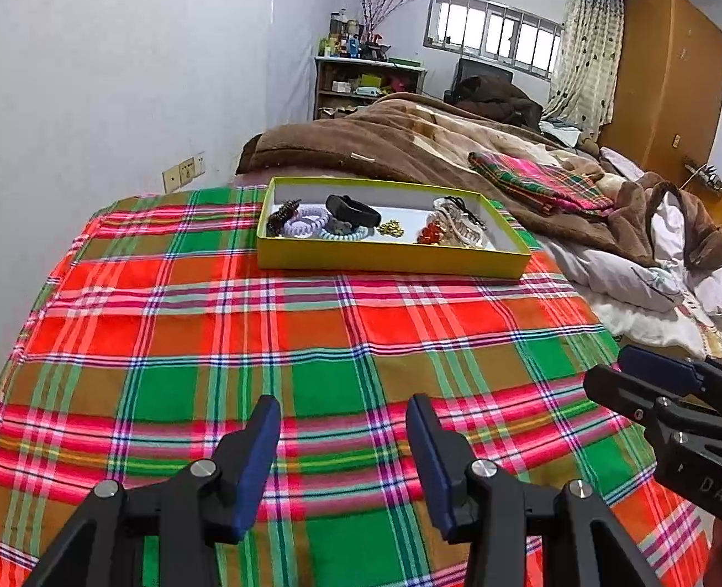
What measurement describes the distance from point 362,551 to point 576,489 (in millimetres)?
122

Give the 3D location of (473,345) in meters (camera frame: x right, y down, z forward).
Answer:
(0.091, 0.040, 0.260)

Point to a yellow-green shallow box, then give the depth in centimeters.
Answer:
[391, 261], 31.2 centimeters

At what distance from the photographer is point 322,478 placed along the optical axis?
0.167 meters

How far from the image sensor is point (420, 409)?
10.6 centimetres

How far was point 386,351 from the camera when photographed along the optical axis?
24.5 cm

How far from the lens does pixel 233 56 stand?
1131 millimetres

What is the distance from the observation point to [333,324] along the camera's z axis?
0.260m

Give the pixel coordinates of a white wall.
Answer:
(70, 129)

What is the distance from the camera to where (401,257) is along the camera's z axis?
31.0 centimetres

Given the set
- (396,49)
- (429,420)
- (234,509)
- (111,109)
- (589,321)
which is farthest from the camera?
(396,49)

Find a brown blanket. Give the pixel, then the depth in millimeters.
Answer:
[402, 140], 696 millimeters

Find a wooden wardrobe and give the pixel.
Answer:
(667,68)

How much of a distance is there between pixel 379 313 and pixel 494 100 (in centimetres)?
233.5

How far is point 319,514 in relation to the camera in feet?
0.492

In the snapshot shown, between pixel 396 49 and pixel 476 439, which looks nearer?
pixel 476 439

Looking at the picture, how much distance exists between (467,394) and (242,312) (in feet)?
0.593

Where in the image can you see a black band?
(353, 210)

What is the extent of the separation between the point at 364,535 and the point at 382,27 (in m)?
2.873

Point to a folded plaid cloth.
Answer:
(540, 184)

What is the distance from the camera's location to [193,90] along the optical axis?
99.3 centimetres

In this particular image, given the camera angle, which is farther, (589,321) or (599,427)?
(589,321)

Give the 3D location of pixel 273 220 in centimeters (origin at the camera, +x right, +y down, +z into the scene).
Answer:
(-9.0, -7.6, 33.9)
